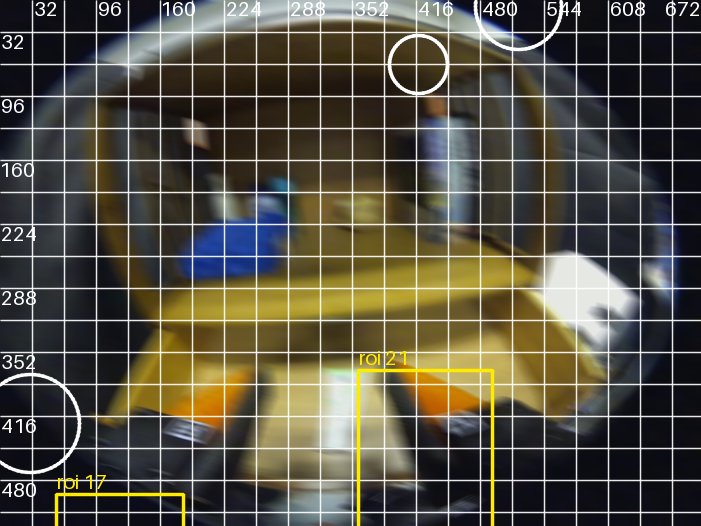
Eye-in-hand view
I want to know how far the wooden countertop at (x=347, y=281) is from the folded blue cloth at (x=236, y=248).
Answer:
17.6 centimeters
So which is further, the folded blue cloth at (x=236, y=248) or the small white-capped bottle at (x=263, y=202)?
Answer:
The small white-capped bottle
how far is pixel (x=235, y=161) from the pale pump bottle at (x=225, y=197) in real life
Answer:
11.0 centimeters
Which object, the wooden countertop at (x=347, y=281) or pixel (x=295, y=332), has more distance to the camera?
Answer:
Pixel (x=295, y=332)
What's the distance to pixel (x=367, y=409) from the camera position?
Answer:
24.8 centimeters
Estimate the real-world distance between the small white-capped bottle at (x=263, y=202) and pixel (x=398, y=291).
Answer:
36.4 centimeters
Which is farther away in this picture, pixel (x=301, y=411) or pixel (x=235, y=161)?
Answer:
Pixel (x=235, y=161)
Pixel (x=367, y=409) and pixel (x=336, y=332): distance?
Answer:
16.8 centimeters
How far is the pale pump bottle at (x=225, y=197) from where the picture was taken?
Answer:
46.5 centimeters
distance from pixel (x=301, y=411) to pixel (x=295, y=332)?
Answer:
16.9 centimeters
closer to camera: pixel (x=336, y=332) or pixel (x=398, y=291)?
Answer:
Pixel (x=398, y=291)
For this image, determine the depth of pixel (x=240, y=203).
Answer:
52.3 centimeters
